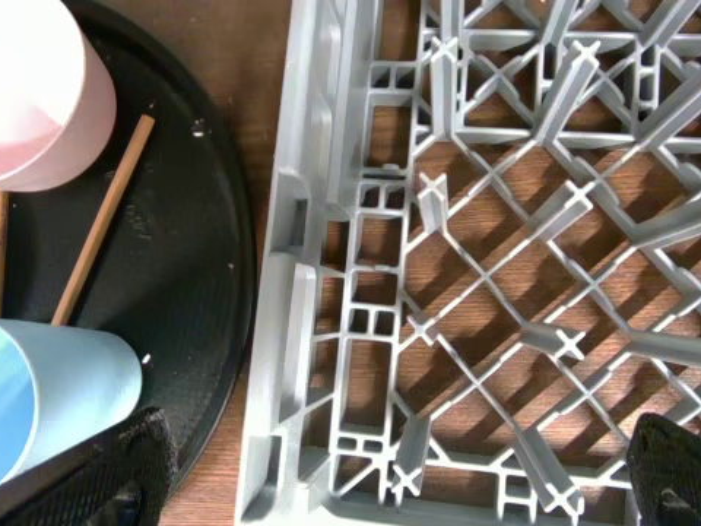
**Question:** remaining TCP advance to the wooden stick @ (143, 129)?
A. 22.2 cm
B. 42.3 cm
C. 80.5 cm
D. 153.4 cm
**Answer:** A.

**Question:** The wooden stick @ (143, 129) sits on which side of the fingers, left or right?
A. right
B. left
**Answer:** B.

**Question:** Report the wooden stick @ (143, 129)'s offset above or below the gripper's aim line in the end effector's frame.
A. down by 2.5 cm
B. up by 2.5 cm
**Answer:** B.

